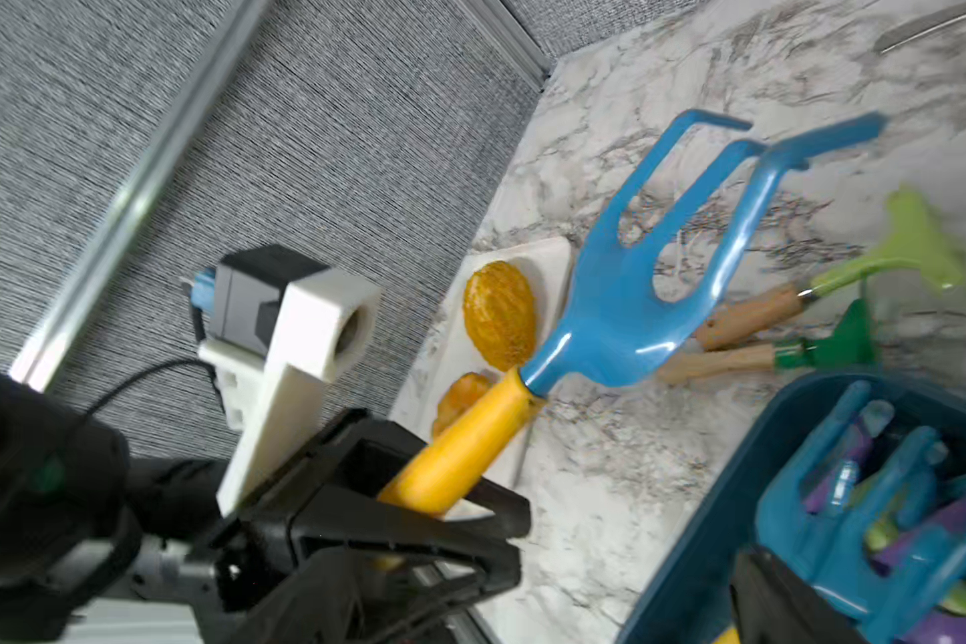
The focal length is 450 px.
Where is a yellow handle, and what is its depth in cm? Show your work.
Pixel: (443, 472)
Edge pixels: (406, 507), (528, 391)
Apparent size = sqrt((528 - 406)^2 + (507 - 391)^2) = 168 px
Real size ≈ 6.5 cm
Depth = focal length * real size / apparent size = 450 * 6.5 / 168 = 17.4 cm
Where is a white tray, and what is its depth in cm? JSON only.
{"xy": [541, 260], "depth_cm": 59.6}
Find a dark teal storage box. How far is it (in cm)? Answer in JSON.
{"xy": [688, 620], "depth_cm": 28.3}
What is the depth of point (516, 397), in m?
0.168
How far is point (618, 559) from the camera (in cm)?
36.4
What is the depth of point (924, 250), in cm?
27.6
